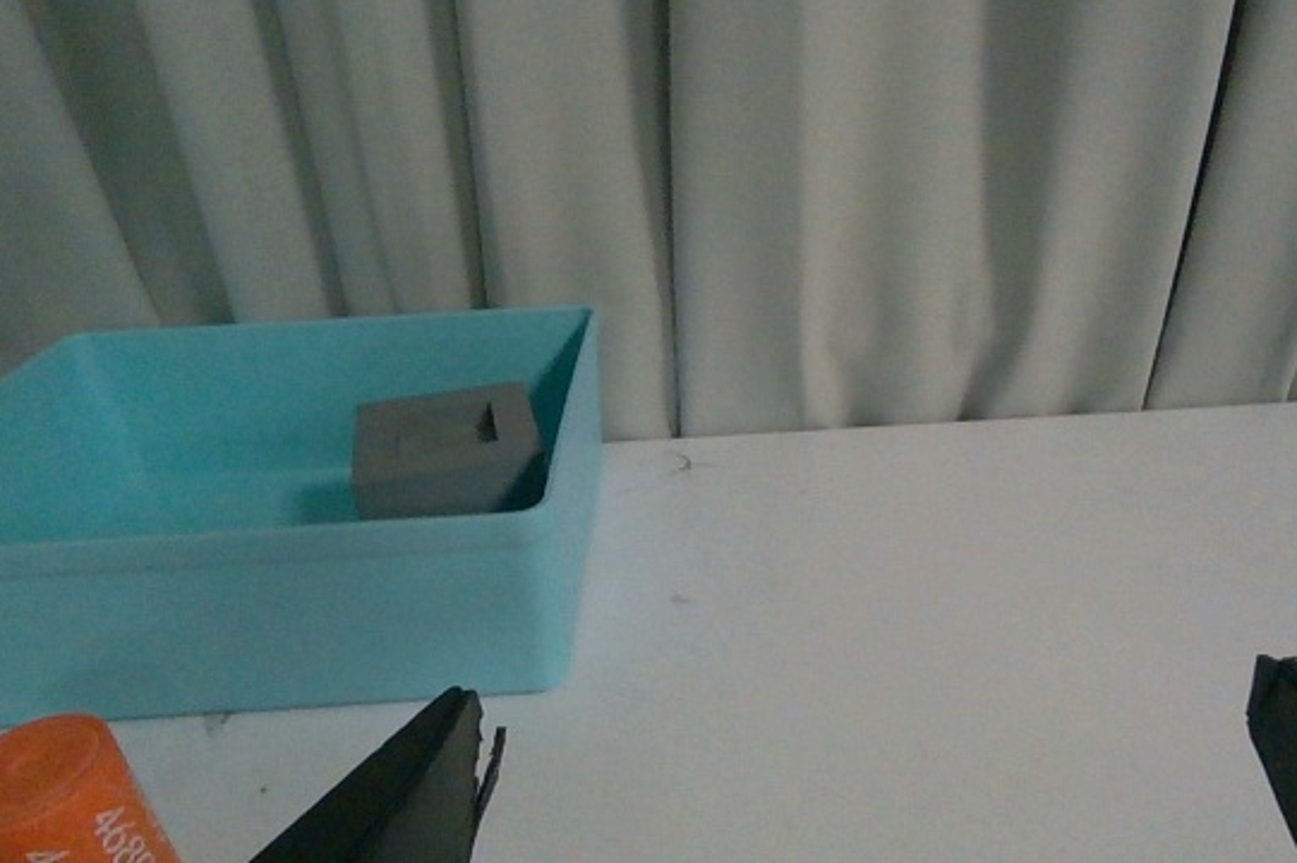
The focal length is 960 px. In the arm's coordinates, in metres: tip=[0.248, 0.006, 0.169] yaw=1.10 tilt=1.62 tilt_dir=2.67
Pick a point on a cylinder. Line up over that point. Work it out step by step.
Cylinder: pixel (73, 842)
Where the gripper would land: below the picture
Error right in the picture ≈ -0.227 m
Error up in the picture ≈ 0.130 m
Picture right, in the arm's axes = (cos(yaw), sin(yaw)) = (cos(1.10), sin(1.10)) = (0.454, 0.891)
Picture up, in the arm's axes = (-sin(yaw), cos(yaw)) = (-0.891, 0.454)
Move = error right × picture right + error up × picture up = -0.227 × (0.454, 0.891) + 0.130 × (-0.891, 0.454) = (-0.219, -0.143) m
Goal = tip + move = (0.248, 0.006) + (-0.219, -0.143) = (0.029, -0.137) m
Distance to move = √((-0.219)² + (-0.143)²) = 0.262 m
Lined up before moving (within 0.02 m)? 0.262 ≥ 0.02, so no
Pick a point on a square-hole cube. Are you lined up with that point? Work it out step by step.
Square-hole cube: pixel (447, 449)
Where the gripper would land: below the picture
Error right in the picture ≈ -0.164 m
Error up in the picture ≈ 0.342 m
Picture right, in the arm's axes = (cos(yaw), sin(yaw)) = (cos(1.10), sin(1.10)) = (0.454, 0.891)
Picture up, in the arm's axes = (-sin(yaw), cos(yaw)) = (-0.891, 0.454)
Move = error right × picture right + error up × picture up = -0.164 × (0.454, 0.891) + 0.342 × (-0.891, 0.454) = (-0.379, 0.009) m
Goal = tip + move = (0.248, 0.006) + (-0.379, 0.009) = (-0.131, 0.015) m
Distance to move = √((-0.379)² + 0.009²) = 0.379 m
Lined up (within 0.02 m)? 0.379 ≥ 0.02, so no
